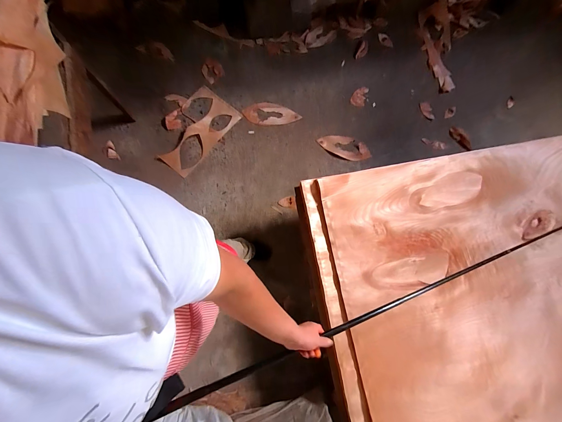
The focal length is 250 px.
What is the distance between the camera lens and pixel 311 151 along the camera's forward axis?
1.506m

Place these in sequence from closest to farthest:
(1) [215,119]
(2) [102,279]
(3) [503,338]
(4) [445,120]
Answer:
(2) [102,279] → (3) [503,338] → (1) [215,119] → (4) [445,120]

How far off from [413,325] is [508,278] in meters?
0.508

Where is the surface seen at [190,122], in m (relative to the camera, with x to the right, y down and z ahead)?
(-0.525, -0.514, 1.462)

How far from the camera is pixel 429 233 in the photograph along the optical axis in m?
1.114

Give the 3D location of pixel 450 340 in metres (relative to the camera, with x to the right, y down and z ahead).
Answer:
(0.714, 0.544, 1.065)

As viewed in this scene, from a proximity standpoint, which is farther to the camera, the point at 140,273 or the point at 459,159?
the point at 459,159

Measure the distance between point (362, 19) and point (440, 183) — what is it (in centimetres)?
114.9

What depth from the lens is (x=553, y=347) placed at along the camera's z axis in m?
1.123

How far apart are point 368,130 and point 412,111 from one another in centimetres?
36.2

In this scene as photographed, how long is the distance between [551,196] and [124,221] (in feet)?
5.673

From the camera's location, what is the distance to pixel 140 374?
231mm

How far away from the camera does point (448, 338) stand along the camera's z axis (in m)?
1.065

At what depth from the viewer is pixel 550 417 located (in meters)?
1.058

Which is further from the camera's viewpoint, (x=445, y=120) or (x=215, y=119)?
(x=445, y=120)

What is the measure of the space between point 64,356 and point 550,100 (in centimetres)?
256.0

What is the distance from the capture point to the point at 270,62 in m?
1.587

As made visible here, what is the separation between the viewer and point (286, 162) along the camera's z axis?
1521 millimetres

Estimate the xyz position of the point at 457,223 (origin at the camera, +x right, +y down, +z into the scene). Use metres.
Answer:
(0.788, 0.055, 1.130)

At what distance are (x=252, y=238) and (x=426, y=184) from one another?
90.3 centimetres

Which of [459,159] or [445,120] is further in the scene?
[445,120]

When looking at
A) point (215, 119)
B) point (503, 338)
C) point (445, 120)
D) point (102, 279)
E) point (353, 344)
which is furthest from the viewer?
point (445, 120)

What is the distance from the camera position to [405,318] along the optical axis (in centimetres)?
106.3
